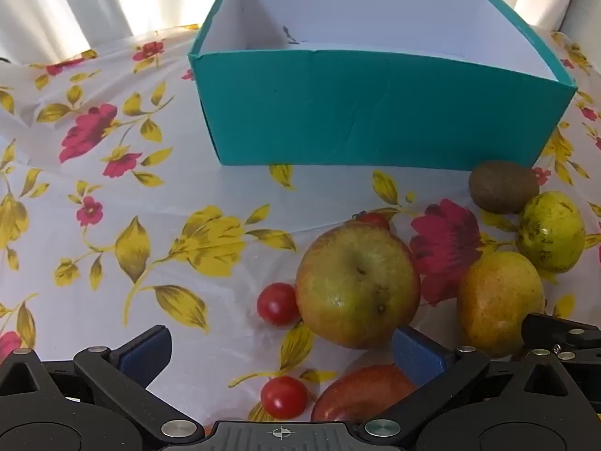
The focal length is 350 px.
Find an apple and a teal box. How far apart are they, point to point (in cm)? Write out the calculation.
Apple: pixel (357, 282), depth ~ 16.7 cm
Teal box: pixel (314, 63), depth ~ 18.7 cm
Difference across the image ~ 12.8 cm
Depth difference = 18.7 - 16.7 = 2.0 cm
Straight-line distance = sqrt(difference across the image**2 + depth difference**2) = sqrt(12.8**2 + 2.0**2) = 13.0 cm
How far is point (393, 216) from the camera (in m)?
0.248
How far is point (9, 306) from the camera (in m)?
0.235
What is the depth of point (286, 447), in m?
0.055
